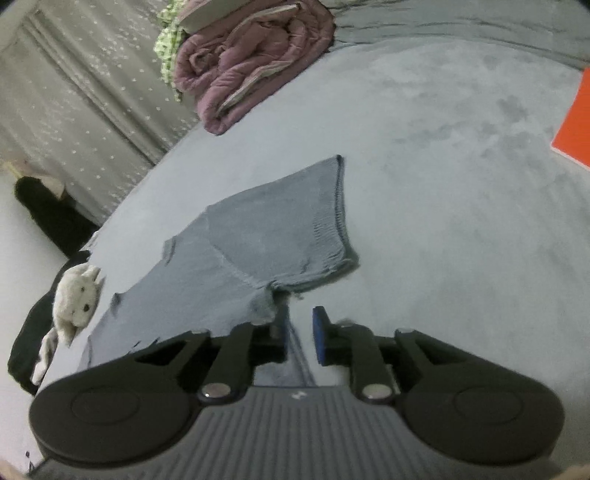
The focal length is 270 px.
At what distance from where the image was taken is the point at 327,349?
8.7 cm

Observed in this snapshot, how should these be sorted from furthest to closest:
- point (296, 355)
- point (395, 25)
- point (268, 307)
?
point (395, 25) → point (268, 307) → point (296, 355)

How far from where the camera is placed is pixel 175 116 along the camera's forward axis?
6.296ft

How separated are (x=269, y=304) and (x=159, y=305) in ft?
0.651

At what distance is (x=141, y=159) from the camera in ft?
6.536

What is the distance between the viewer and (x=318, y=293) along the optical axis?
189 millimetres

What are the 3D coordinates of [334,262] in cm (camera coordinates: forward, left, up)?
(18.9, -2.6, -1.2)

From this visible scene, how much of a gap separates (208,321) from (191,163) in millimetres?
575

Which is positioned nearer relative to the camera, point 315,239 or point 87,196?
point 315,239

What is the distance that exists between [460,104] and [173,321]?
0.372 m

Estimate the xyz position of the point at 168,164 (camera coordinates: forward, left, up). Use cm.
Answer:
(93.4, 49.3, 30.4)

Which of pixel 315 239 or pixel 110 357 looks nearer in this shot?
pixel 315 239

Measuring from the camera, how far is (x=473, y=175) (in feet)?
0.527

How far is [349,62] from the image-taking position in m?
0.457

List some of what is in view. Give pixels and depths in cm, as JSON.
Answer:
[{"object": "bed", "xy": [461, 185], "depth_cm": 16.3}, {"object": "short sleeve", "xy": [291, 236], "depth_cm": 23.3}]

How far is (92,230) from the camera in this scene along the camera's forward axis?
2091mm

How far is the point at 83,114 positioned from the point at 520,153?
260.9 centimetres

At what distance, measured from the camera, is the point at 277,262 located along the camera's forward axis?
8.83 inches
